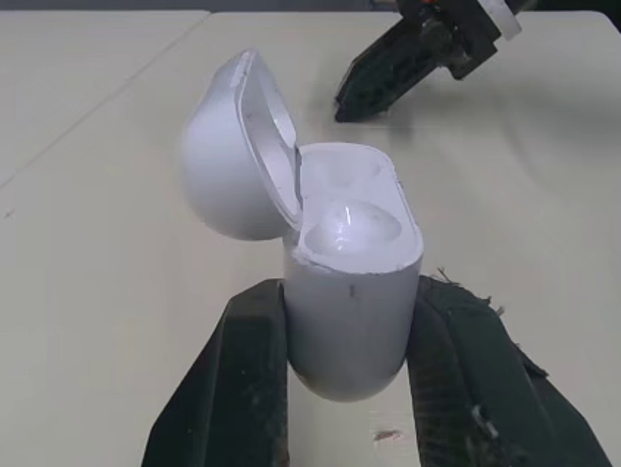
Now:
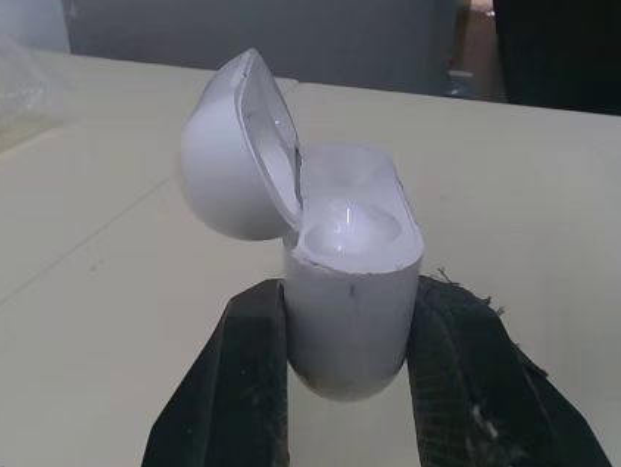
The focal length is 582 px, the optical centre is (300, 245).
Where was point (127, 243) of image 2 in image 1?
[40, 192]
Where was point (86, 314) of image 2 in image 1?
[1, 266]
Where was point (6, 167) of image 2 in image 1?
out of view
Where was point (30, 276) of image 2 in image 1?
out of view
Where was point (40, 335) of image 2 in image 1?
out of view
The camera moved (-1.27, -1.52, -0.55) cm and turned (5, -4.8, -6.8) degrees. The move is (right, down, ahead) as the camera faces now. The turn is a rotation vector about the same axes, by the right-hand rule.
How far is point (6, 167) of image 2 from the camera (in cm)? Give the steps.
In image 1: out of view, so can't triangulate
Estimated depth ≈ 41.5 cm
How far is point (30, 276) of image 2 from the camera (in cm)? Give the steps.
In image 1: out of view, so can't triangulate
Estimated depth ≈ 30.1 cm
